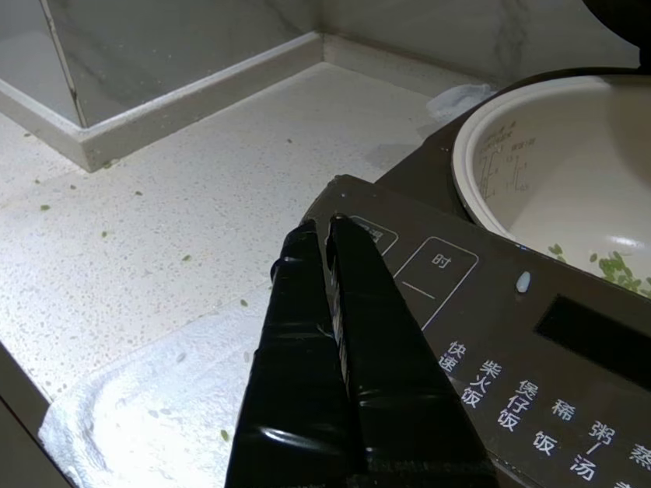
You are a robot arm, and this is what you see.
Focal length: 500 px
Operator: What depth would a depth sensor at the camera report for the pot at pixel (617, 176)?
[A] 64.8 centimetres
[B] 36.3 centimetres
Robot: [B]
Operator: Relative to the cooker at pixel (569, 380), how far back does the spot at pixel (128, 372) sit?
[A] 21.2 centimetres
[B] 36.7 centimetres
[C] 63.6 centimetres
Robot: [A]
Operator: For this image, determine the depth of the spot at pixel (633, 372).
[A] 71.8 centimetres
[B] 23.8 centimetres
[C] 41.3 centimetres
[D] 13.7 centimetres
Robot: [D]
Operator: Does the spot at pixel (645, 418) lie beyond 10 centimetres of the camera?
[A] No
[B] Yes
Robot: [B]
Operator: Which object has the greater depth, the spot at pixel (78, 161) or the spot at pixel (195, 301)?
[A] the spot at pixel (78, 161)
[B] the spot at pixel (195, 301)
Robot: [A]
